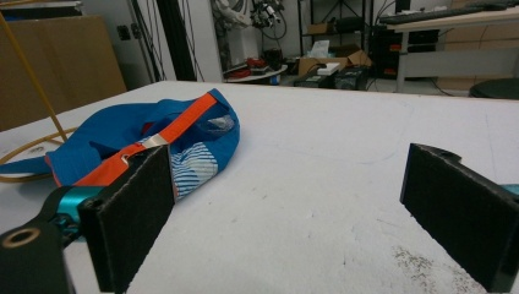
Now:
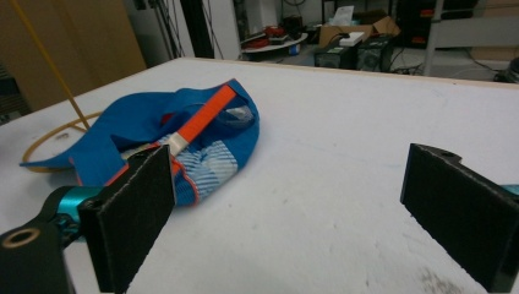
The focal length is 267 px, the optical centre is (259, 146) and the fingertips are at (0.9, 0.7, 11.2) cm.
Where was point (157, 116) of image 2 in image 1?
[138, 126]
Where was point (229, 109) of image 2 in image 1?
[211, 119]
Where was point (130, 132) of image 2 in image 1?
[110, 141]
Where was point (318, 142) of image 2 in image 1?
[296, 146]
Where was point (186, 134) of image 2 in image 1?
[167, 136]
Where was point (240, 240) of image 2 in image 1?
[220, 233]
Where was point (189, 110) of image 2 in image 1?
[170, 117]
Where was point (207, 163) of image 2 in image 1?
[187, 162]
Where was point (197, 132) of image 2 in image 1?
[178, 135]
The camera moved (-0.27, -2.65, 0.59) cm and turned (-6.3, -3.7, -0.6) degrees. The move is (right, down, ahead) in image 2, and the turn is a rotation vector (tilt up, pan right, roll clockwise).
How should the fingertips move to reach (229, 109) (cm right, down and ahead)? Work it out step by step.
Match in image 1: (211, 119)
Lens distortion: small
Without the rotation = (211, 119) rotated by (6.3, 3.7, 0.6) degrees = (228, 89)
Disparity in y = 89 − 109 = -20 px
Pixels from centre = 89 − 146 = -57 px
Depth = (focal length × move down − pixels from centre × move ahead) ÷ disparity = (267 × (-2.65) − (-57) × 0.59) ÷ (-20) = (-707.55 − (-33.63)) ÷ (-20) = -673.92 ÷ (-20) = 33.7 cm
Right of the camera = (x − centre x) × depth ÷ focal length = (229 − 259) × 33.7 ÷ 267 = -3.8 cm
Down from the camera = (y − centre y) × depth ÷ focal length = (109 − 146) × 33.7 ÷ 267 = -4.7 cm
Offset = (right, down, depth) − fingertips = (-3.8, -4.7, 33.7) − (0.9, 0.7, 11.2) = (-4.7, -5.4, 22.5) cm
Is that point where the fingertips would close? no
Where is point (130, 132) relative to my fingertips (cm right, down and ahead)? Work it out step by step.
Match in image 1: (110, 141)
Lens distortion: small
Without the rotation = (110, 141) rotated by (6.3, 3.7, 0.6) degrees = (131, 111)
Disparity in y = 111 − 132 = -21 px
Pixels from centre = 111 − 146 = -35 px
Depth = (focal length × move down − pixels from centre × move ahead) ÷ disparity = (267 × (-2.65) − (-35) × 0.59) ÷ (-21) = (-707.55 − (-20.65)) ÷ (-21) = -686.9 ÷ (-21) = 32.7 cm
Right of the camera = (x − centre x) × depth ÷ focal length = (130 − 259) × 32.7 ÷ 267 = -15.8 cm
Down from the camera = (y − centre y) × depth ÷ focal length = (132 − 146) × 32.7 ÷ 267 = -1.7 cm
Offset = (right, down, depth) − fingertips = (-15.8, -1.7, 32.7) − (0.9, 0.7, 11.2) = (-16.7, -2.4, 21.5) cm
Is that point where the fingertips would close? no
